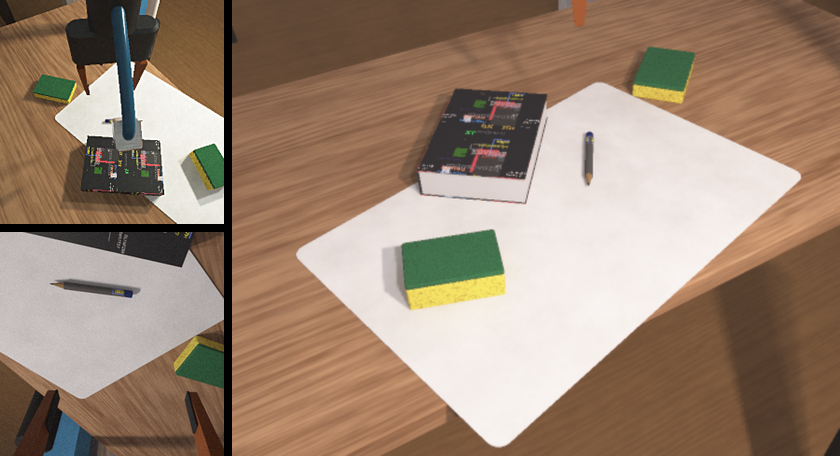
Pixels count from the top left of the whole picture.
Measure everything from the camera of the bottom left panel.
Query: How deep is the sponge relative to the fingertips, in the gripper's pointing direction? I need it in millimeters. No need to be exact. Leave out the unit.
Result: 153
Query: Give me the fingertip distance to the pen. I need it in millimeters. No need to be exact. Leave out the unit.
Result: 171
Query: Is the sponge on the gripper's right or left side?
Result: right
